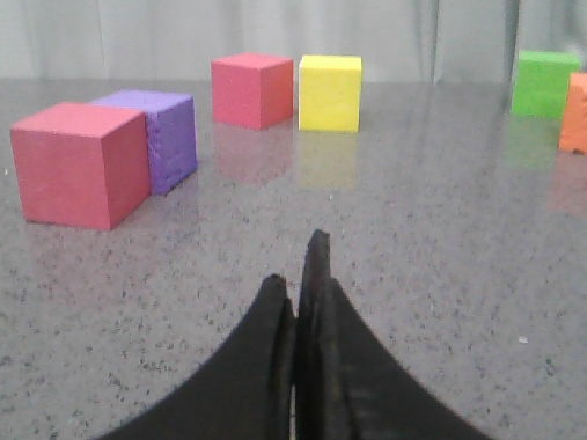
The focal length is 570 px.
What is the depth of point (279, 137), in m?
0.544
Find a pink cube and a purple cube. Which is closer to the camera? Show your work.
Pink cube: pixel (80, 155), depth ≈ 34.0 cm
Purple cube: pixel (170, 110), depth ≈ 40.5 cm
Depths: 34.0 < 40.5
Answer: pink cube
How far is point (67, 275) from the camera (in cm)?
30.9
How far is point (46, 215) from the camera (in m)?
0.362
